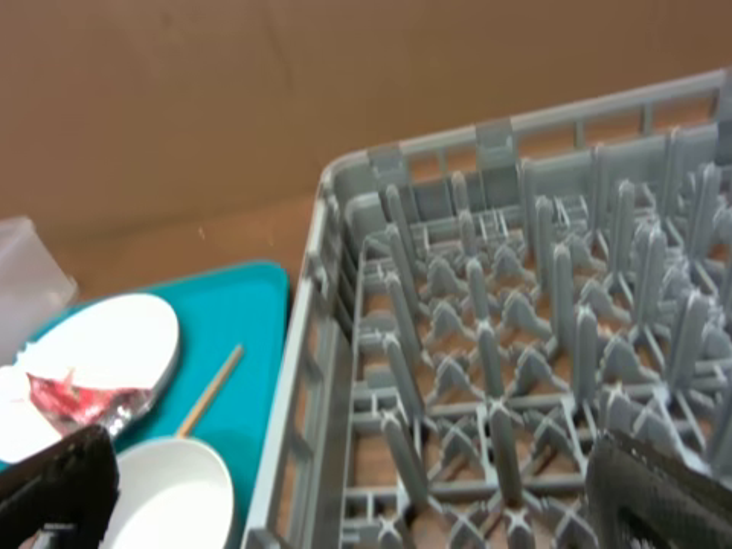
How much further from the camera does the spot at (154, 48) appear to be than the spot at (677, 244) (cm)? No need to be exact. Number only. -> 14
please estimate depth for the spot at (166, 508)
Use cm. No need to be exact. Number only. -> 33
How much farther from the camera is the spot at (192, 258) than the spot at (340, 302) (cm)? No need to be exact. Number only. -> 20
